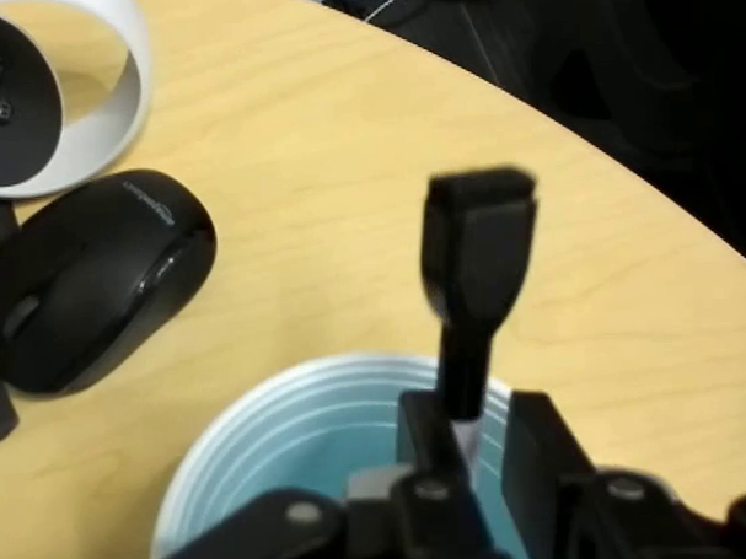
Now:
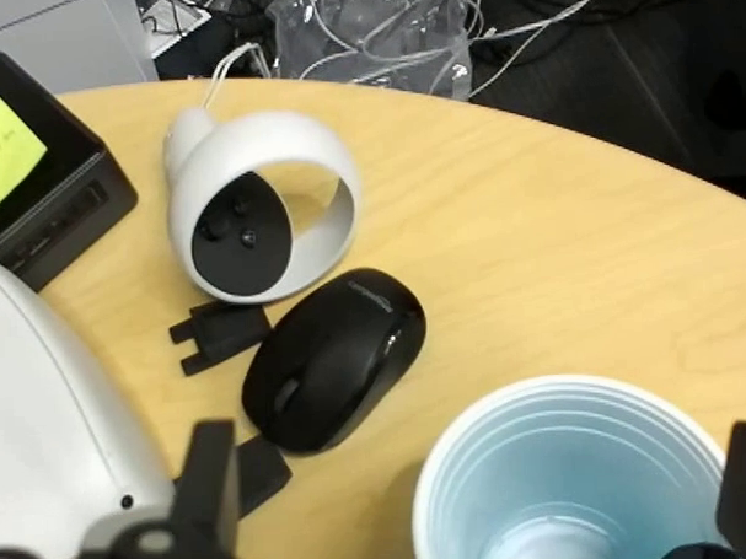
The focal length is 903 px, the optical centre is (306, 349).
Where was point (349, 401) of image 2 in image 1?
[104, 331]
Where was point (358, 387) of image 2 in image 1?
[118, 315]
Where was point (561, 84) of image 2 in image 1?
hidden
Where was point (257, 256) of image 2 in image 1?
[9, 136]
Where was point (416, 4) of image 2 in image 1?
out of view
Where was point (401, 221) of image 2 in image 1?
[205, 123]
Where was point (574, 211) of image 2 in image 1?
[410, 139]
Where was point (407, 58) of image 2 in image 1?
hidden
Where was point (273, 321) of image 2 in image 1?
[21, 222]
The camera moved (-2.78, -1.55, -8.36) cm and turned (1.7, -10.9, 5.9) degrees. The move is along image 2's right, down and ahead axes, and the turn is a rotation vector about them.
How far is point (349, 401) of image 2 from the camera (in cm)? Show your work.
Match in image 1: (104, 331)
Lens distortion: small
Corrected for the turn = (104, 331) rotated by (-1.7, 10.9, -5.9) degrees = (279, 370)
Disparity in x = 279 - 349 = -70 px
Pixels from centre = 279 - 306 = -27 px
Depth = (focal length * move right - pixels from centre * move ahead) / disparity = (903 * (-2.78) - (-27) * (-8.36)) / (-70) = (-2510.34 - 225.72) / (-70) = -2736.06 / (-70) = 39.1 cm
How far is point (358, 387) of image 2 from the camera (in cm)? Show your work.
Match in image 1: (118, 315)
Lens distortion: small
Corrected for the turn = (118, 315) rotated by (-1.7, 10.9, -5.9) degrees = (291, 353)
Disparity in x = 291 - 358 = -67 px
Pixels from centre = 291 - 306 = -15 px
Depth = (focal length * move right - pixels from centre * move ahead) / disparity = (903 * (-2.78) - (-15) * (-8.36)) / (-67) = (-2510.34 - 125.4) / (-67) = -2635.74 / (-67) = 39.3 cm
